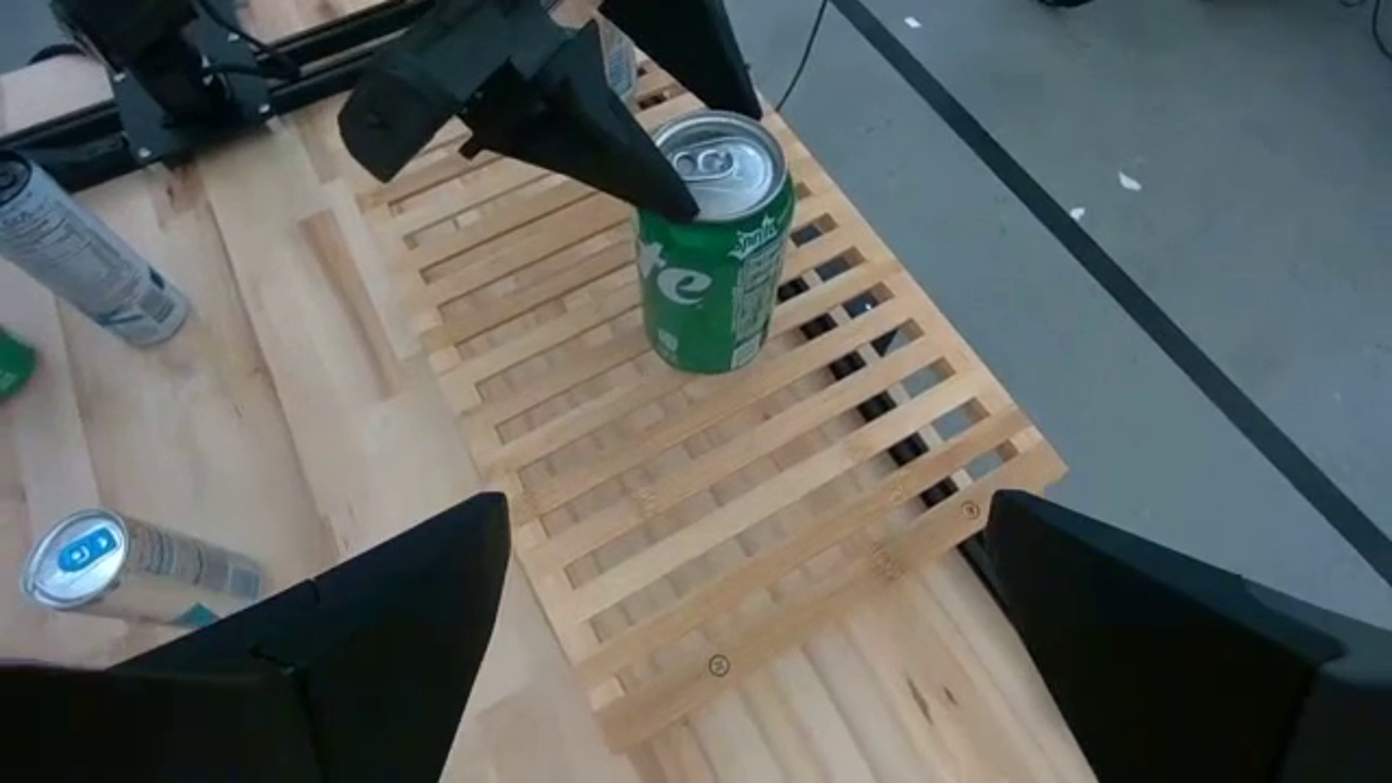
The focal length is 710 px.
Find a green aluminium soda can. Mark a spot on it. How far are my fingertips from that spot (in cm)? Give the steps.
Where the fingertips would meet: at (760, 517), depth ≈ 10.9 cm
Green aluminium soda can: at (714, 246), depth ≈ 26.6 cm
Forward = object depth - fingertip depth = 26.6 - 10.9 = 15.7 cm
Right of the fingertips ≈ -0.2 cm
Down from the fingertips ≈ -7.4 cm
Distance = √(forward² + right² + down²) = √(15.7² + (-0.2)² + (-7.4)²) = 17.4 cm
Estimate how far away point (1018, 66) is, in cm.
184.6
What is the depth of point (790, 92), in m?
1.81
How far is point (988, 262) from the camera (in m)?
1.58
